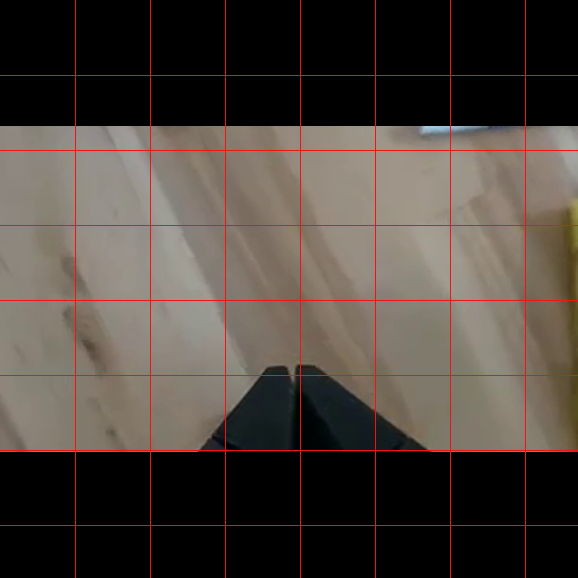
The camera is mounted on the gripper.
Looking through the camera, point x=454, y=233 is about 24.4 centimeters away.
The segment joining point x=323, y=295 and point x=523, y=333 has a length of 8.6 centimeters.
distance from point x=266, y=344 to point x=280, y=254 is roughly 3.7 centimeters
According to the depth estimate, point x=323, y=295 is 23.1 centimeters from the camera.
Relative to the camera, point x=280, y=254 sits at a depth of 23.1 centimeters.
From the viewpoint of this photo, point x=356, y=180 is 24.1 centimeters away.
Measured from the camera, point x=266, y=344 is 22.5 centimeters away.
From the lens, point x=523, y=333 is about 24.1 centimeters away.
